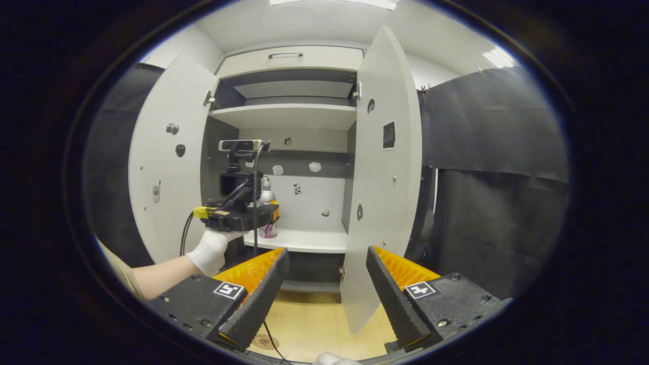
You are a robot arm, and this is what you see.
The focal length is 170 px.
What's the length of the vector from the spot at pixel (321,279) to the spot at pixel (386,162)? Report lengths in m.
0.577 m
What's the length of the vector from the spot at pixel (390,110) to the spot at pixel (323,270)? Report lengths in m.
0.682 m
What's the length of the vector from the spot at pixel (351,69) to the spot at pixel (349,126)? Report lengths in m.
0.264 m
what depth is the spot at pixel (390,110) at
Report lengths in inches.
7.8 in
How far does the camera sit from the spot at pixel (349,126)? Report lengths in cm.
59.9 cm
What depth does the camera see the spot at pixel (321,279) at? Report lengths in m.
0.555 m
